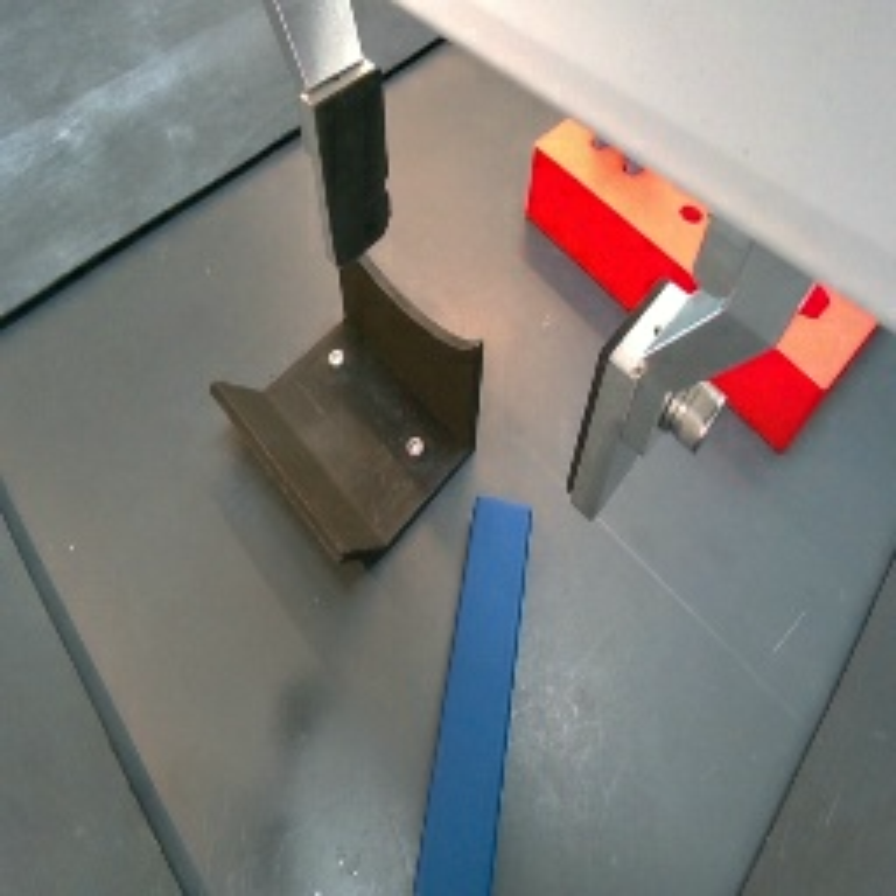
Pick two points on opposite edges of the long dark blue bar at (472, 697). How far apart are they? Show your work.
Physical span ≈ 3.0 cm
Opposite edges: (447, 695), (509, 702)
Span in pixels = √((509 − 447)² + (702 − 695)²) = 62 px
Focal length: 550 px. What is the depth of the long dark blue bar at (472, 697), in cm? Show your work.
Distance from the camera = focal length × physical span / span in pixels = 550 × 3.0 / 62 = 26.6 cm
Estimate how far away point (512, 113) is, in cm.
50.7
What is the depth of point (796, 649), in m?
0.291
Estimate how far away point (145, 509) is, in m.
0.326
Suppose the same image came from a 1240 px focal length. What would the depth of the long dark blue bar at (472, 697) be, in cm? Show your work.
Distance from the camera = focal length × physical span / span in pixels = 1240 × 3.0 / 62 = 60.0 cm
